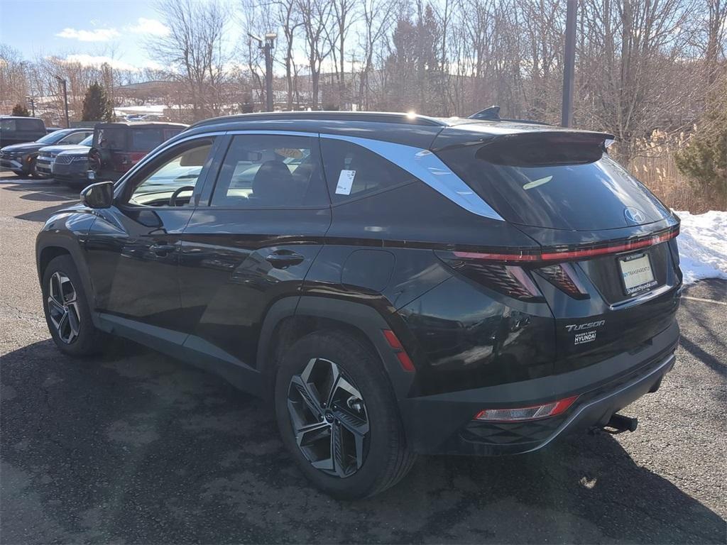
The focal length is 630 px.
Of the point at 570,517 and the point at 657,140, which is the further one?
the point at 657,140

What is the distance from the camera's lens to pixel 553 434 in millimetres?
2545

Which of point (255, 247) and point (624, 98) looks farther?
point (624, 98)

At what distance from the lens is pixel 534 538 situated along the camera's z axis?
2703 millimetres

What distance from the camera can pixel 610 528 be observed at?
9.05ft

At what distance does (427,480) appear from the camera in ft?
10.5

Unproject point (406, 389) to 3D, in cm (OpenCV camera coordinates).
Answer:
(18, 49, 264)

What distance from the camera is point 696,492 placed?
3027 mm

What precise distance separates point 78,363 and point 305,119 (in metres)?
2.71

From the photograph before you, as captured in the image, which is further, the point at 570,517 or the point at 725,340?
the point at 725,340

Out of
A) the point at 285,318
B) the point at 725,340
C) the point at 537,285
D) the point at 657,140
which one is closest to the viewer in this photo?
the point at 537,285

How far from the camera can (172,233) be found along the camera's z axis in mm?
3764

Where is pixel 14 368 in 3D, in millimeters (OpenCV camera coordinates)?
(-2544, 701, 4609)

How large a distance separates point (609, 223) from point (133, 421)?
9.55ft

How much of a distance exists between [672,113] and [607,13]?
253 cm

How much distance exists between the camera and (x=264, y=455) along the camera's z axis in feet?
11.3

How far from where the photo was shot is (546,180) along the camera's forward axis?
2.76 metres

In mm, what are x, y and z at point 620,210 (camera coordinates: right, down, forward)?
(1165, -281, 2861)

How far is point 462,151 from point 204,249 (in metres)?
1.59

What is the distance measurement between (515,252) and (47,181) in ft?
64.8

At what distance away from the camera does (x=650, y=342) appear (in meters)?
2.96

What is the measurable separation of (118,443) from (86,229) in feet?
5.49

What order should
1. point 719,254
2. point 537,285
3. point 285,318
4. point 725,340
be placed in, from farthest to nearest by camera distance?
point 719,254 > point 725,340 > point 285,318 > point 537,285
